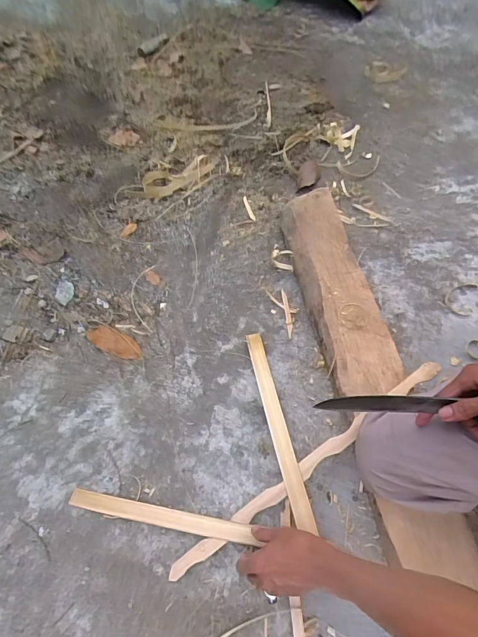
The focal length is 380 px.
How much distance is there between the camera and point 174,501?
60.6 centimetres

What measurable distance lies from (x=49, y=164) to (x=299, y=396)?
0.875m

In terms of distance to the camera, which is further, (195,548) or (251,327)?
(251,327)

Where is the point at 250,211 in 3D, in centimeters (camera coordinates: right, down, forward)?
(2.9, -24.9, 92.2)

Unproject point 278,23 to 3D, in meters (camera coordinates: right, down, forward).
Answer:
(0.135, -0.972, 1.343)

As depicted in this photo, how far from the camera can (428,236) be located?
2.799 feet

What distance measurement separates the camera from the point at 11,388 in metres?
0.732

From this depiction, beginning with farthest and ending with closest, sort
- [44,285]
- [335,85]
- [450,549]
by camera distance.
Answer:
[335,85], [44,285], [450,549]

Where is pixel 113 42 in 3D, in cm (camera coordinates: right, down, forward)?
(-38.3, -84.9, 127.6)

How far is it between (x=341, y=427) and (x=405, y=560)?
216mm

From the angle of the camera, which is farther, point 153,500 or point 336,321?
point 336,321

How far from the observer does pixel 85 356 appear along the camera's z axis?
2.500ft

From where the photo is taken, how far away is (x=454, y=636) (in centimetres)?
25.1

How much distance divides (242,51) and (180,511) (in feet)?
4.350

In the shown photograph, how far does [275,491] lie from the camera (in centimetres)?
57.5

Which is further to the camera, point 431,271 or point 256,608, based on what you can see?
point 431,271

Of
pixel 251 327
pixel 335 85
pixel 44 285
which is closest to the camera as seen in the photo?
pixel 251 327

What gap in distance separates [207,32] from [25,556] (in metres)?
1.523

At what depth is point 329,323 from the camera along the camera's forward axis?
0.693 m

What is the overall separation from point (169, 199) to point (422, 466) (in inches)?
30.85

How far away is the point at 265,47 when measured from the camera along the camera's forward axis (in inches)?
50.54

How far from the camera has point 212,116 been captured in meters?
1.086

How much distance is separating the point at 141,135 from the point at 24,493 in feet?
2.954
